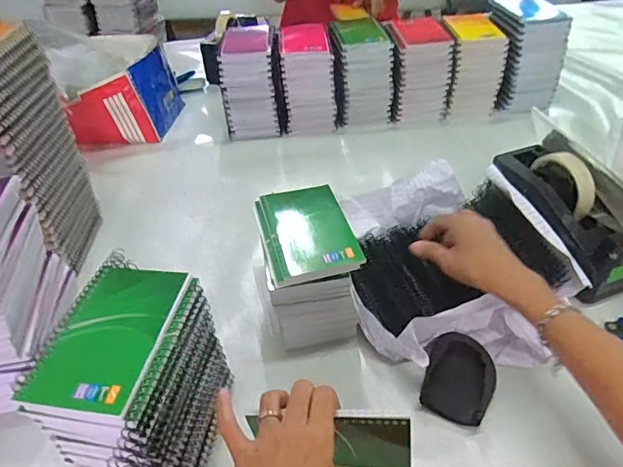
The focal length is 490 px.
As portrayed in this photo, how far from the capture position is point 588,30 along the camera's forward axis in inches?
47.41

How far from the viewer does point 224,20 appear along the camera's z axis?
1019mm

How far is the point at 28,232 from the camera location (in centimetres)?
47.8

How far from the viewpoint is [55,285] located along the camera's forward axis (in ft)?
1.692

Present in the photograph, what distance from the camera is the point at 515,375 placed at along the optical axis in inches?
18.80

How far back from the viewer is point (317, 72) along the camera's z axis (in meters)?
0.806

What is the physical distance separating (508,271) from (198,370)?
29.4 cm

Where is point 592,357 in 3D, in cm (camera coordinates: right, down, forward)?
(21.2, 9.3, 36.9)

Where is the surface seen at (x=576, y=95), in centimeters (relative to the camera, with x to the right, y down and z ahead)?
(49.9, -26.0, 91.9)

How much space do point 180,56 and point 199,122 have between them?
27.7 cm

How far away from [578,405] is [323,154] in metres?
0.526

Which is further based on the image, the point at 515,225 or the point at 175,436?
the point at 515,225

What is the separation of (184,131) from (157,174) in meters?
0.138

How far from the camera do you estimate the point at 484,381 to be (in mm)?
479

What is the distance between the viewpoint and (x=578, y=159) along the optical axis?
1.871ft

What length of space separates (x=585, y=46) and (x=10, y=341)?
1.261 metres

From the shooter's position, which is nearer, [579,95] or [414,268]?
[414,268]

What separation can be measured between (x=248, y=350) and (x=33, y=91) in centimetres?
37.9

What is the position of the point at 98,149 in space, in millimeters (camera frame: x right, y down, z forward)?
(-365, -145, 836)

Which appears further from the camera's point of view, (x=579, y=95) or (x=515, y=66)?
(x=579, y=95)

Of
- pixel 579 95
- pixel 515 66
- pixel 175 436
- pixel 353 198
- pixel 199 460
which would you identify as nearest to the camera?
pixel 175 436

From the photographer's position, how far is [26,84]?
1.758ft

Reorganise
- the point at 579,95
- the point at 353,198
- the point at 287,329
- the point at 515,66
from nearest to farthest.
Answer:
the point at 287,329
the point at 353,198
the point at 515,66
the point at 579,95
